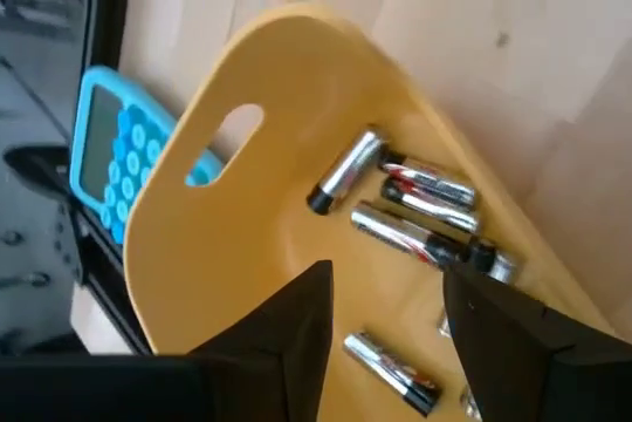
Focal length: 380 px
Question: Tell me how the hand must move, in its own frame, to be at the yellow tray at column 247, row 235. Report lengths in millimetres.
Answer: 67 mm left; 23 mm down; 88 mm forward

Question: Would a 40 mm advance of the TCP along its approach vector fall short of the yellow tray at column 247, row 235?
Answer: yes

